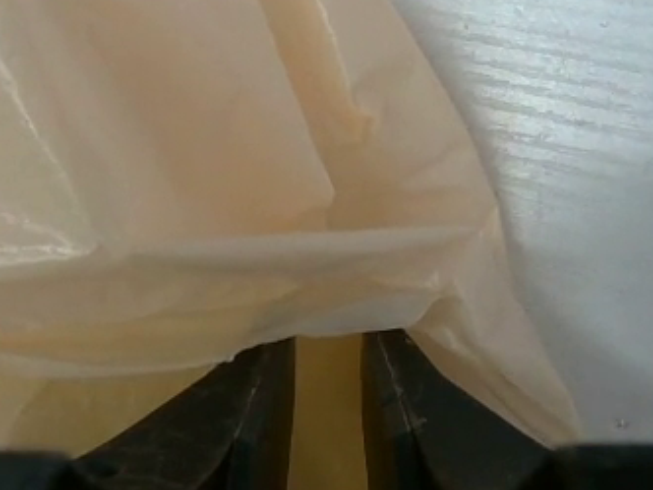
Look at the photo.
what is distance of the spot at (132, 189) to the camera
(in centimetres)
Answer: 14
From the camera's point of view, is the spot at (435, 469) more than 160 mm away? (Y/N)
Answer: N.
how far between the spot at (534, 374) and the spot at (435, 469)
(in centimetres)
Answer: 7
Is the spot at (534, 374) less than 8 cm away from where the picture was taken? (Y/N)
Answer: N.
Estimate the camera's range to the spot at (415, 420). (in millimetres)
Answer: 91
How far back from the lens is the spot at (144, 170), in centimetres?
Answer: 15
